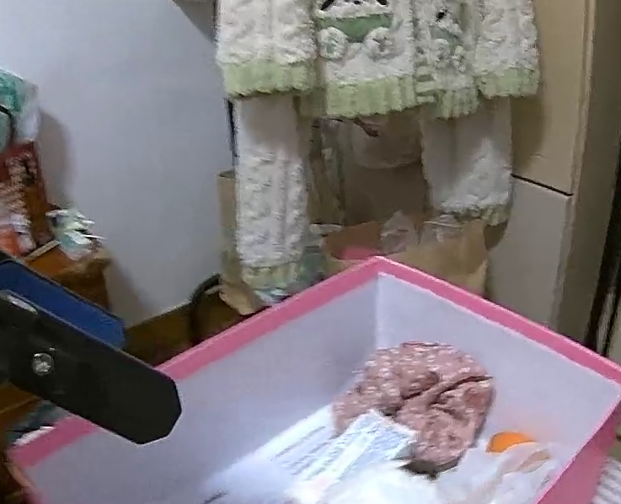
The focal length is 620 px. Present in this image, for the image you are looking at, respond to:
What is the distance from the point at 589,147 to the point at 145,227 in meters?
1.041

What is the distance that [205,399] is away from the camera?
37.3 centimetres

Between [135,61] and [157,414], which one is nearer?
[157,414]

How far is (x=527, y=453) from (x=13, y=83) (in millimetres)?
1154

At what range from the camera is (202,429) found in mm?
378

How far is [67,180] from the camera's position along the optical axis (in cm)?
137.2

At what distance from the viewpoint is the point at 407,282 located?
44.4 cm

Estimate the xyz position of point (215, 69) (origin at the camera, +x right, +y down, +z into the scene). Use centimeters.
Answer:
(-23.0, -46.2, 152.0)

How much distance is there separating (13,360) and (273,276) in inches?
36.83

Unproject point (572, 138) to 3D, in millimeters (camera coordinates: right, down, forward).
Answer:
(502, -238, 1141)

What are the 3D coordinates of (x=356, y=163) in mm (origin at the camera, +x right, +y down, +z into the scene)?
(110, -215, 1502)

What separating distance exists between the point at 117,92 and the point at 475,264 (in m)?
0.874

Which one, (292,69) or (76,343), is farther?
(292,69)

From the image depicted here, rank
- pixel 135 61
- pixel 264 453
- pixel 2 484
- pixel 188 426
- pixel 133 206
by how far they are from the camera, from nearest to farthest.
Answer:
pixel 188 426
pixel 264 453
pixel 2 484
pixel 135 61
pixel 133 206

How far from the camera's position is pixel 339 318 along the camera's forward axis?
1.449 feet

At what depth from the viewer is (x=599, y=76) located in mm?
1089

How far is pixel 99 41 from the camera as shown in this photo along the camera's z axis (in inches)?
51.64

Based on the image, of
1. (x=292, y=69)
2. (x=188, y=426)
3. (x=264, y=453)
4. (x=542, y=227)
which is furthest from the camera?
(x=542, y=227)

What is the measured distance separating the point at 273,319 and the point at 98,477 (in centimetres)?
14.6

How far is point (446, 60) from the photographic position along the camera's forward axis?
1.008 meters

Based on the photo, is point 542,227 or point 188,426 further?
point 542,227

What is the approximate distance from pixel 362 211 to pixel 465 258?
1.279 feet

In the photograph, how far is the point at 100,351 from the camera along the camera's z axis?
0.138 m
